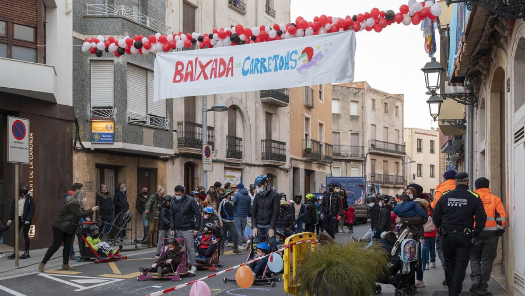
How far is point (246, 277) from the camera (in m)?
8.289
